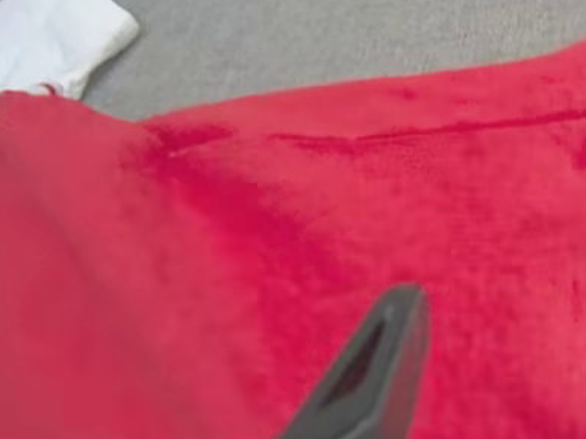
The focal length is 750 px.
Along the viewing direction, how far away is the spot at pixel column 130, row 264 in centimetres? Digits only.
25.5
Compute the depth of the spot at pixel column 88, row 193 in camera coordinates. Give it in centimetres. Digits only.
27.6
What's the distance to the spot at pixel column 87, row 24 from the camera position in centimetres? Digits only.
37.3
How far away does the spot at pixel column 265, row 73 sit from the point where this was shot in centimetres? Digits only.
31.0
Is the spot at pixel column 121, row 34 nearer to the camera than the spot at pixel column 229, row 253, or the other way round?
spot at pixel column 229, row 253
